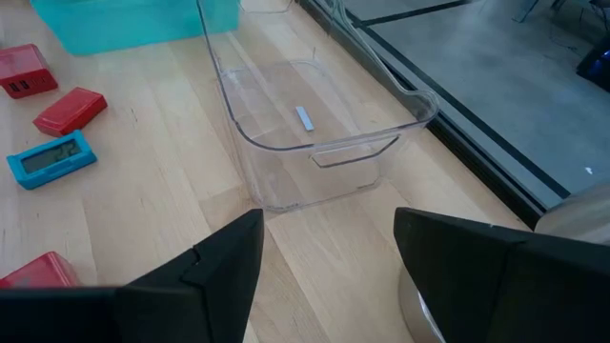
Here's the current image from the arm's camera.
Would the blue clock get closer to the centre if the camera's view shifted right? Format: JSON Answer: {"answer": "no"}
Is nudging the blue clock to the left in the camera frame the way to close the gap between it and the gripper? Format: JSON Answer: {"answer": "no"}
